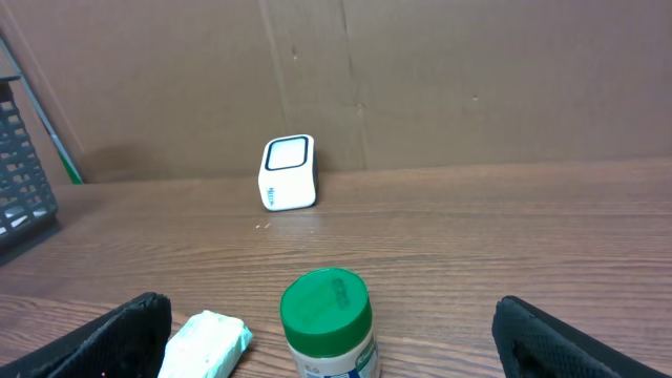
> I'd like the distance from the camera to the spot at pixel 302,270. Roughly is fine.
The photo places the spot at pixel 302,270 at a depth of 0.41 m.
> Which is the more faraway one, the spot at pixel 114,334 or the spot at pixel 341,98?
In terms of distance to the camera, between the spot at pixel 114,334 and the spot at pixel 341,98 the larger belongs to the spot at pixel 341,98.
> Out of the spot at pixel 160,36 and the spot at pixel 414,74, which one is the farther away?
Of the two, the spot at pixel 160,36 and the spot at pixel 414,74, the farther is the spot at pixel 160,36.
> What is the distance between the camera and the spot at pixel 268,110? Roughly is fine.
Looking through the camera, the spot at pixel 268,110 is about 0.66 m away.
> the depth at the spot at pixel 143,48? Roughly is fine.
From where the picture was taken, the spot at pixel 143,48 is about 0.69 m away.
